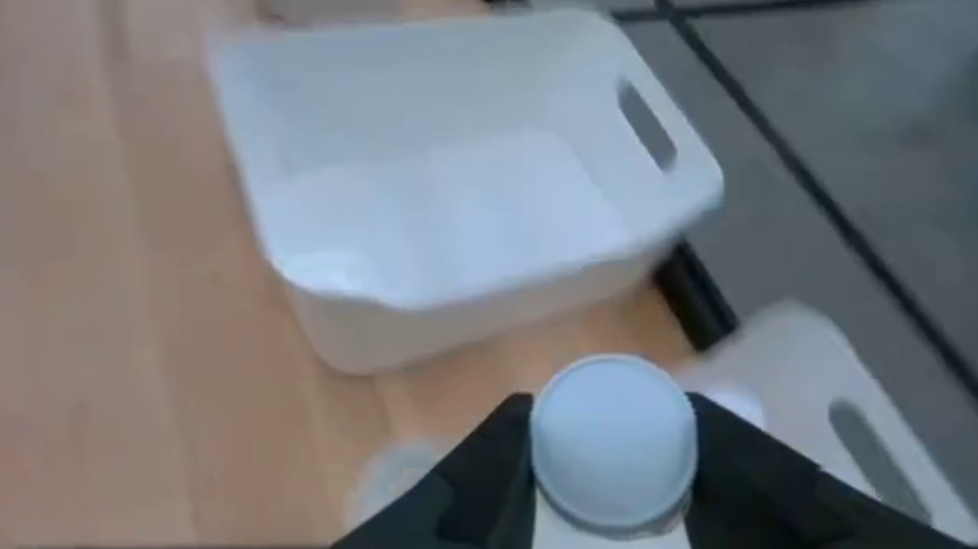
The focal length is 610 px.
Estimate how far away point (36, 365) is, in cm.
24.3
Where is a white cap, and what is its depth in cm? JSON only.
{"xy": [613, 493], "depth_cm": 8.7}
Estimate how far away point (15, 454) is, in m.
0.226
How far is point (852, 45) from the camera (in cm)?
217.8
